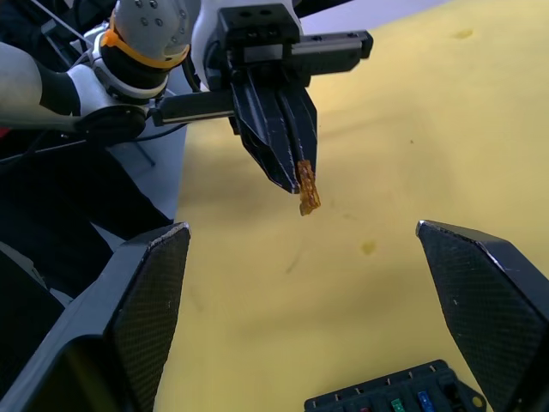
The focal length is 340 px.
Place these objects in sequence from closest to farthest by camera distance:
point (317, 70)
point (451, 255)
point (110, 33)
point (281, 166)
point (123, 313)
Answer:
point (123, 313) < point (451, 255) < point (281, 166) < point (317, 70) < point (110, 33)

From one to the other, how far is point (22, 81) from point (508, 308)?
0.349 meters

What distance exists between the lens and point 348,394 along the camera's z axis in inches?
8.05

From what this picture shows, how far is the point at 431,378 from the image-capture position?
186mm

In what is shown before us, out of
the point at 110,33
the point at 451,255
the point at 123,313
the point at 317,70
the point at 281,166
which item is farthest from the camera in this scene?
the point at 110,33

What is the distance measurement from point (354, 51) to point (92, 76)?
0.255 meters

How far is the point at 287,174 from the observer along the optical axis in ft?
0.417

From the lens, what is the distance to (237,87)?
0.526ft

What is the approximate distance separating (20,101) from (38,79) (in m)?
0.025

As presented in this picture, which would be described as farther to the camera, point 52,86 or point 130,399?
point 52,86

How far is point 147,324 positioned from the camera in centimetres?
7.0

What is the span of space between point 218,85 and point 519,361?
6.46 inches

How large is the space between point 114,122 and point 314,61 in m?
0.232

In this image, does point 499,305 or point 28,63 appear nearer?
point 499,305

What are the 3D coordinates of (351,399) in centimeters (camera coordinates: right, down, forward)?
(4.5, 11.3, 19.3)

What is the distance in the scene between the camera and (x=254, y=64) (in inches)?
6.38

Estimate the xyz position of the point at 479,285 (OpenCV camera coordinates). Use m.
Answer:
(0.046, 0.018, 0.073)

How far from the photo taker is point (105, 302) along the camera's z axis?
0.061 meters

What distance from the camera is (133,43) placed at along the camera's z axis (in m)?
0.258

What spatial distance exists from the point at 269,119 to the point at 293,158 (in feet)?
0.073

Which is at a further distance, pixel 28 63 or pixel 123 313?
pixel 28 63

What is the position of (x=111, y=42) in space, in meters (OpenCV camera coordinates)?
(-0.131, -0.132, 0.265)

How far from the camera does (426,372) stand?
199 mm
